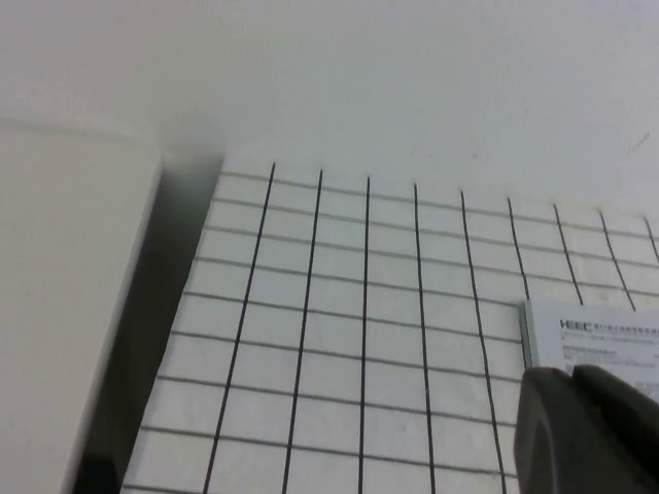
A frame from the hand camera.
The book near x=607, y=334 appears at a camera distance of 0.546 meters.
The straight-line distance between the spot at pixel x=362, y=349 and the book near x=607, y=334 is 0.220 meters.
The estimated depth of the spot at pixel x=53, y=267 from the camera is 0.514 meters.
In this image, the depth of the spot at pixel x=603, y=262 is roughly 0.617 meters.
